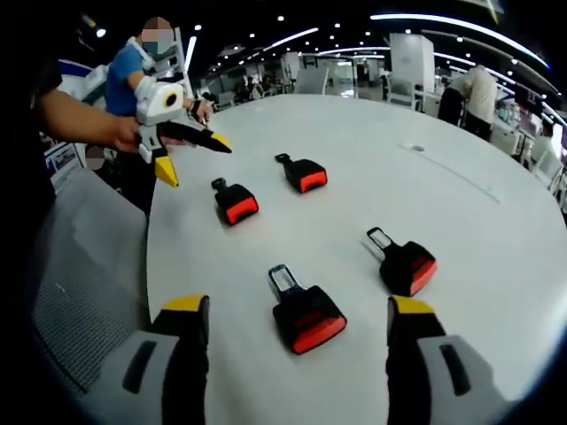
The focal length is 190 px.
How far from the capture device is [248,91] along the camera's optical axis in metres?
4.942

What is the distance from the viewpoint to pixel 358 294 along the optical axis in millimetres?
158

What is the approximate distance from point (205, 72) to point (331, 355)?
6.957 m

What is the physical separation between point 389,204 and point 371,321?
16.7 centimetres

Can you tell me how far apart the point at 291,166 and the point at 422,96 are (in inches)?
129.43

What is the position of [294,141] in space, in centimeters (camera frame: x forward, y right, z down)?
(46.2, 1.1, -19.7)

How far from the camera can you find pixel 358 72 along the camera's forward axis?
4014 millimetres

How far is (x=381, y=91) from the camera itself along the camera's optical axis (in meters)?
4.015

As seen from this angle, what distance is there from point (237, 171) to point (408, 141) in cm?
45.0

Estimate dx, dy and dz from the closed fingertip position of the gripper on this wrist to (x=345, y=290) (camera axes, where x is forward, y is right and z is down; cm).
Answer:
(3.8, 4.9, 0.9)

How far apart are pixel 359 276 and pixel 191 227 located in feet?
0.804

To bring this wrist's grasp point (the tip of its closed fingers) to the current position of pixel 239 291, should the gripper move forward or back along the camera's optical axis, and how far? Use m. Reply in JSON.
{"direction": "forward", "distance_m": 0.052}

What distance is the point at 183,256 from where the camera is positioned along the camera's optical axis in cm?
22.1

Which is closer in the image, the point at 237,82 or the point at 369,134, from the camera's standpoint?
the point at 369,134

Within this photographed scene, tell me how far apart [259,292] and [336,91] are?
6199 mm

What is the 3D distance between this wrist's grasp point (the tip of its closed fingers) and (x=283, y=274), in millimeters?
62

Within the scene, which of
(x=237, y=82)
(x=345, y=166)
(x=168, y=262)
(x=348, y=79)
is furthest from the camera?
(x=237, y=82)

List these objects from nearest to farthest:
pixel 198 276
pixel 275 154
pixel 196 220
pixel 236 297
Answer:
pixel 236 297
pixel 198 276
pixel 196 220
pixel 275 154

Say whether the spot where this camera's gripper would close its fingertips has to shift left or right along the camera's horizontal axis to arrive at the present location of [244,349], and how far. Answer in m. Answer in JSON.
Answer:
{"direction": "left", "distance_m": 0.044}

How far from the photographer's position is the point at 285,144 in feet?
1.481

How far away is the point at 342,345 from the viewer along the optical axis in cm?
12.5

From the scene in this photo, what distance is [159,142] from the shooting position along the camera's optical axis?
214 millimetres

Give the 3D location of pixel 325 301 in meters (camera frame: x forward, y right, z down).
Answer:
(0.134, 0.027, 0.066)

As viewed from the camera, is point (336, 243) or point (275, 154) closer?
point (336, 243)

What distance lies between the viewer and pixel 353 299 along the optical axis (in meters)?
0.155

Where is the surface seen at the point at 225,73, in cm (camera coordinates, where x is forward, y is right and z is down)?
(443.8, -208.8, -462.2)

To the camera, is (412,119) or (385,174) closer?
(385,174)
